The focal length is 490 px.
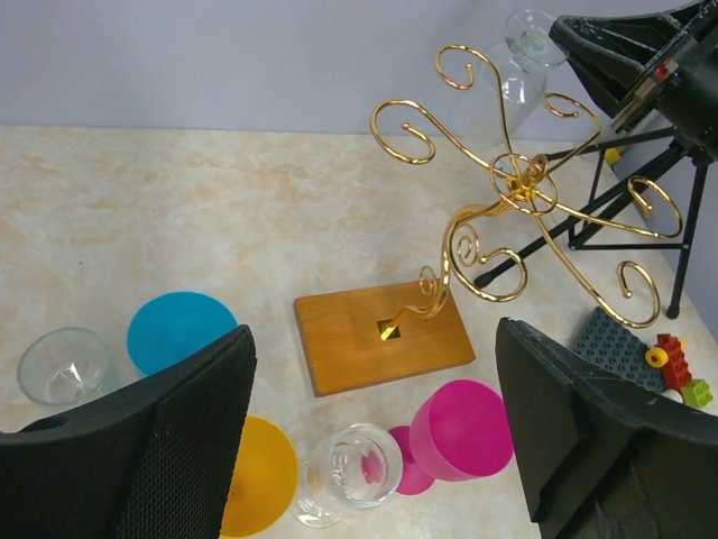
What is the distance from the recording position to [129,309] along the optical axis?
557 millimetres

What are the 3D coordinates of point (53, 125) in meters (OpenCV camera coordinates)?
(-0.405, -0.191, 0.656)

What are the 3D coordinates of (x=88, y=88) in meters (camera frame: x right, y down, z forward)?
(-0.342, -0.229, 0.624)

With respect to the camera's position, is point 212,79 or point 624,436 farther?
point 212,79

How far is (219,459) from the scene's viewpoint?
0.375 ft

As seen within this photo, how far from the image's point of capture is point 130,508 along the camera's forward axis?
0.244 ft

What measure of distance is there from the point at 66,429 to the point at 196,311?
350mm

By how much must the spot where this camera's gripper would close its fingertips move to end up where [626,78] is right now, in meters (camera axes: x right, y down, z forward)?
(0.195, -0.164, 0.205)

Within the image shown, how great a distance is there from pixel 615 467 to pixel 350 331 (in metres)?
0.523

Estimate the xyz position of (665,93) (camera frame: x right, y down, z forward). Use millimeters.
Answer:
(230, -132, 350)

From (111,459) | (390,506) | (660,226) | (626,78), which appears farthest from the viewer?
(660,226)

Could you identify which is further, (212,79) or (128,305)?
(212,79)

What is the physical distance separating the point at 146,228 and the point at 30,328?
167 millimetres

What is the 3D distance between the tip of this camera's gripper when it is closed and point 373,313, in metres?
0.467

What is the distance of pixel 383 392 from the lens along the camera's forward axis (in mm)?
583

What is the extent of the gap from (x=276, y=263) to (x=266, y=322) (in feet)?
0.280

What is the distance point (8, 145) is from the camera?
0.623 meters

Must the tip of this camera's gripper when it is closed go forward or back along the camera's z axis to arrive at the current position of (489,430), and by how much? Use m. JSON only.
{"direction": "forward", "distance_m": 0.264}

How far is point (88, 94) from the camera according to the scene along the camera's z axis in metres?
0.630

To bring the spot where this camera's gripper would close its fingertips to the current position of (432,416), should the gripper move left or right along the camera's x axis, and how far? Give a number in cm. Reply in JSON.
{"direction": "right", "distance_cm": 5.6}

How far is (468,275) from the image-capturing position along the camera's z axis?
2.328 feet

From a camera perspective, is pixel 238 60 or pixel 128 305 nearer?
pixel 128 305

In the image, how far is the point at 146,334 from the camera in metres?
0.388

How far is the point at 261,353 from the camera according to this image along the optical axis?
0.571m

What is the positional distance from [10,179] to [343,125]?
45.4cm

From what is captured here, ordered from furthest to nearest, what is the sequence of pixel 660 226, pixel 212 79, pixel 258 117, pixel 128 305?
pixel 660 226 → pixel 258 117 → pixel 212 79 → pixel 128 305

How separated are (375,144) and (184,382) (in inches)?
29.22
